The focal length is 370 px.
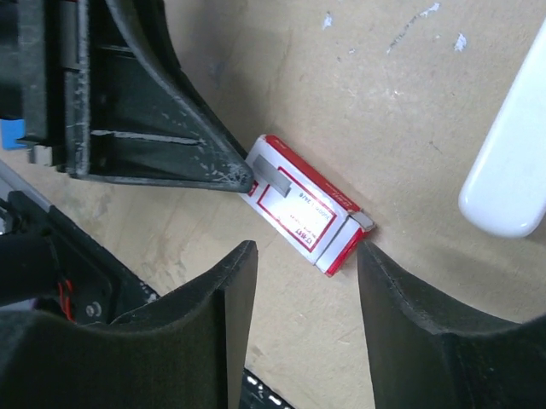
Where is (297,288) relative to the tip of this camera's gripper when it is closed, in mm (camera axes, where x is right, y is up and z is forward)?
(1, -34, 77)

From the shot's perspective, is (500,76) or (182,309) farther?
(500,76)

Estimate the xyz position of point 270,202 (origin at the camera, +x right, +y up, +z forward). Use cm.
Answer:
(-0.1, 0.1, 20.8)

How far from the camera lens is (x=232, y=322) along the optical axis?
104 millimetres

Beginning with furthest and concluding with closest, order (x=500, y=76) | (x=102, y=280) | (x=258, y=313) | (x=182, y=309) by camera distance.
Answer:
(x=102, y=280) → (x=258, y=313) → (x=500, y=76) → (x=182, y=309)

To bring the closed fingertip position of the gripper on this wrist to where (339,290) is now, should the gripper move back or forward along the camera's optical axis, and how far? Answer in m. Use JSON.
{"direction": "forward", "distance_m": 0.059}

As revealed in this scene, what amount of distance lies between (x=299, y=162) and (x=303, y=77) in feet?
0.159

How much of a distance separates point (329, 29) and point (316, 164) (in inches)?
2.83

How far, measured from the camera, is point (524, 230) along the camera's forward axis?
116 millimetres

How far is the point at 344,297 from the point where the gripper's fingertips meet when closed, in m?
0.073

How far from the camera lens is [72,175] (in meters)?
0.183

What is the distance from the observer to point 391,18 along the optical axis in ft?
0.577

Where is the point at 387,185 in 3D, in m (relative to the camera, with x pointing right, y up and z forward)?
(0.059, 0.010, 0.185)

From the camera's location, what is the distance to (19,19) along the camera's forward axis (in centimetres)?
16.8

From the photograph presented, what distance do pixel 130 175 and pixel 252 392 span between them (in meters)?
0.166

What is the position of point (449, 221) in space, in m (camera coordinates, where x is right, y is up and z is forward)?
(0.084, -0.008, 0.168)

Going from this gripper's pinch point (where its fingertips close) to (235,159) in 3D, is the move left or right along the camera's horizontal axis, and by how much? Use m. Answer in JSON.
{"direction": "left", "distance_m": 0.032}

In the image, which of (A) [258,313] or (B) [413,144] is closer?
(B) [413,144]

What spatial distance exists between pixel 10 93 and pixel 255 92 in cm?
12.2

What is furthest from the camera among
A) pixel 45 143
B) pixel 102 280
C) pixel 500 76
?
pixel 102 280

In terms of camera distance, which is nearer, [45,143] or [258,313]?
[45,143]

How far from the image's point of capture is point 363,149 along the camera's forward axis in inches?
7.53

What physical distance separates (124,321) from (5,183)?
0.481m

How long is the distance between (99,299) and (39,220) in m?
0.120

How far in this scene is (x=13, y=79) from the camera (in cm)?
18.4

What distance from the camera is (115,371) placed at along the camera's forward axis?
0.050m

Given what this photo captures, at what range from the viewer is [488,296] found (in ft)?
0.526
